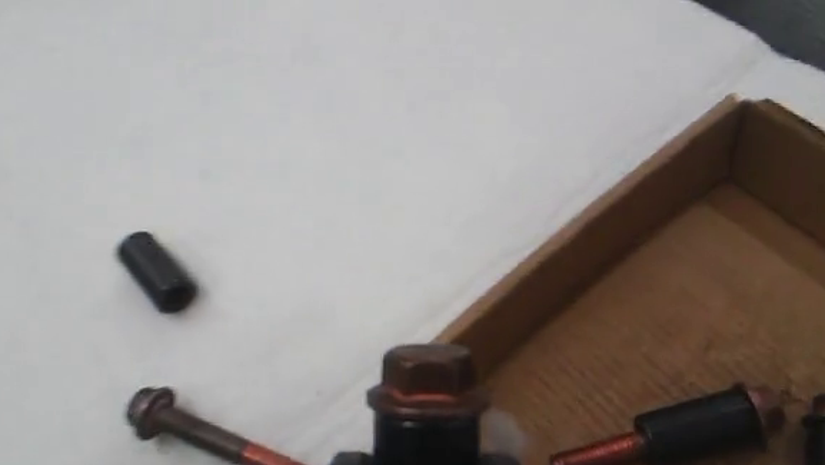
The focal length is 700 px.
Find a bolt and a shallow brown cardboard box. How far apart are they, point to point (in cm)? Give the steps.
Bolt: at (152, 414), depth ≈ 25.4 cm
Shallow brown cardboard box: at (728, 266), depth ≈ 26.3 cm
Difference in the image plane ≈ 21.8 cm
Depth difference = 26.3 - 25.4 = 0.9 cm
Total distance = √(difference in the image plane² + depth difference²) = √(21.8² + 0.9²) = 21.8 cm
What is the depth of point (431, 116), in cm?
32.3
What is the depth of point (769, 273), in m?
0.26
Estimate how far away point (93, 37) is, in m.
0.38
